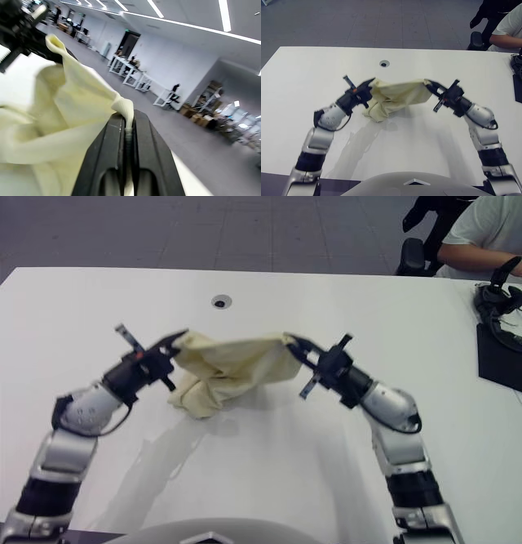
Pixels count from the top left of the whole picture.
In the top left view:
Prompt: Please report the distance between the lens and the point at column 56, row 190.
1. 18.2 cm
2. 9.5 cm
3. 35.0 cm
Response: 1

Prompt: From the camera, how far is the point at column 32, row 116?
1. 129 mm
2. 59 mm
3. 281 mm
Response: 3

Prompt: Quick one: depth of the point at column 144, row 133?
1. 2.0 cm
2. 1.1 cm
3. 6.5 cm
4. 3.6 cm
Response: 3

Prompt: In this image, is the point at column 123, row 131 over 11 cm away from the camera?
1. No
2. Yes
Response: 1

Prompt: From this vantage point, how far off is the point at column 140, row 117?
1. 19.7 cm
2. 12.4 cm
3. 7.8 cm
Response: 3

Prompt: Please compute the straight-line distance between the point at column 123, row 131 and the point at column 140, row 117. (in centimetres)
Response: 1.5 cm

